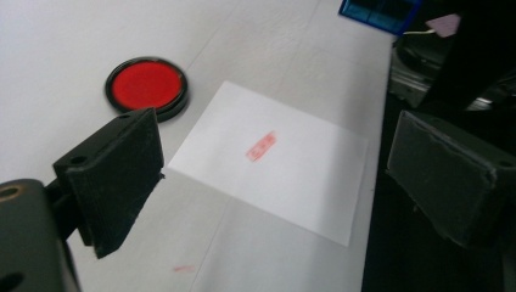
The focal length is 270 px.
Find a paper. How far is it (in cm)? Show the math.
Position in the image: (276, 157)
Endpoints: (197, 124), (358, 193)
Apparent size = √((358 − 197)² + (193 − 124)²) = 175 px
True size ≈ 14.9 cm
Depth = focal length × true size ÷ apparent size = 270 × 14.9 ÷ 175 = 23.0 cm
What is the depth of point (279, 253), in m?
0.186
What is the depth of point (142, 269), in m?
0.168
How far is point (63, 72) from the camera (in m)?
0.237
